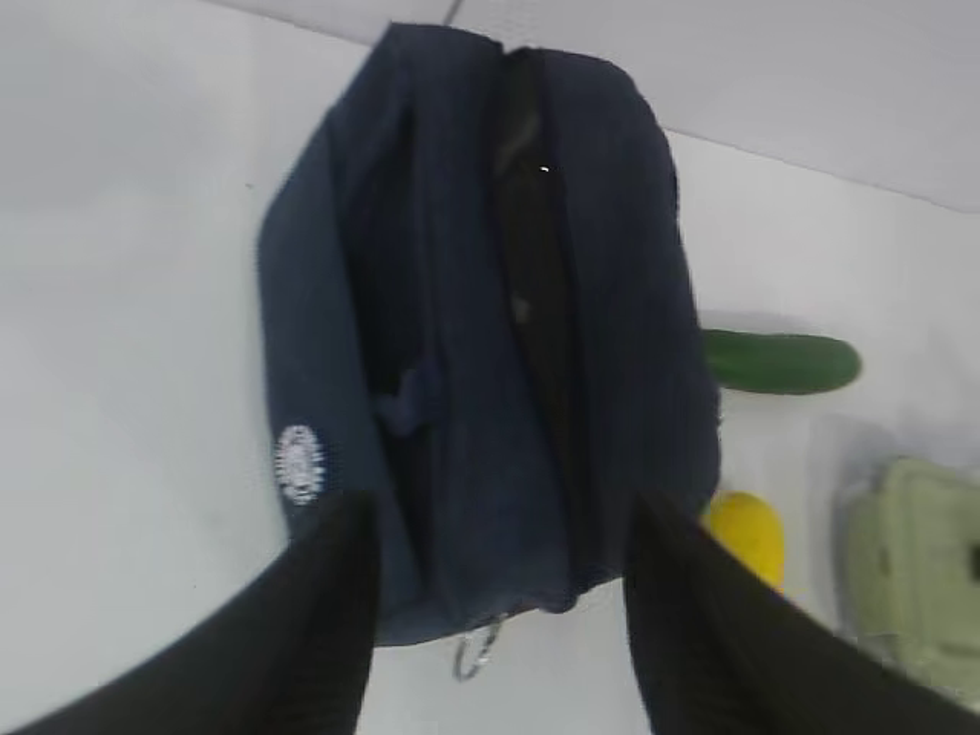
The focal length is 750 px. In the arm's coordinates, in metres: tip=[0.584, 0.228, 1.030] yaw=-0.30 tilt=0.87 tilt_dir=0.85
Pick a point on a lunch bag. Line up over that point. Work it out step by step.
Lunch bag: pixel (476, 352)
Spot straight below the gripper: (253, 616)
Offset right in the image ≈ 0.040 m
Offset up in the image ≈ 0.077 m
Image right, in the arm's axes = (cos(yaw), sin(yaw)) = (cos(-0.30), sin(-0.30)) = (0.955, -0.296)
Image up, in the arm's axes = (-sin(yaw), cos(yaw)) = (0.296, 0.955)
Move = offset right × image right + offset up × image up = 0.040 × (0.955, -0.296) + 0.077 × (0.296, 0.955) = (0.061, 0.062) m
New position = tip + move = (0.584, 0.228) + (0.061, 0.062) = (0.645, 0.290) m
Distance to move = √(0.061² + 0.062²) = 0.087 m
Lined up before moving (within 0.02 m)? 0.087 ≥ 0.02, so no
